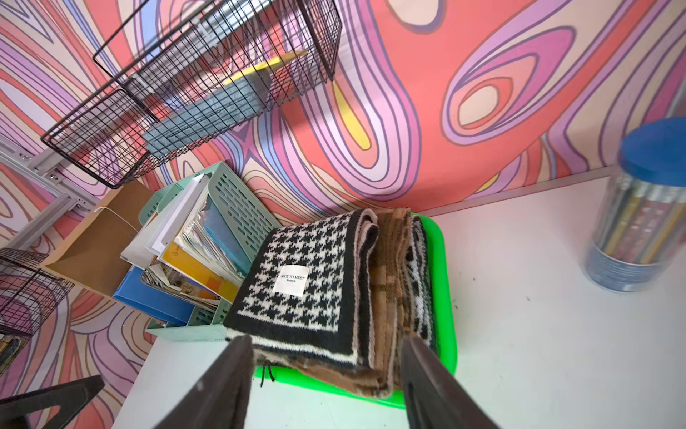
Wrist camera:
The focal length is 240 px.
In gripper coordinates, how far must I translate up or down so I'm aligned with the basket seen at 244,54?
Up by 0.127 metres
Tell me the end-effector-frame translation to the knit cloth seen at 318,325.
Left by 0.018 metres; down by 0.152 metres; forward by 0.140 metres
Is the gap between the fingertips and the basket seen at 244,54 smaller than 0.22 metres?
No
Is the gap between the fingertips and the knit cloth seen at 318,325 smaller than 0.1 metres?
No
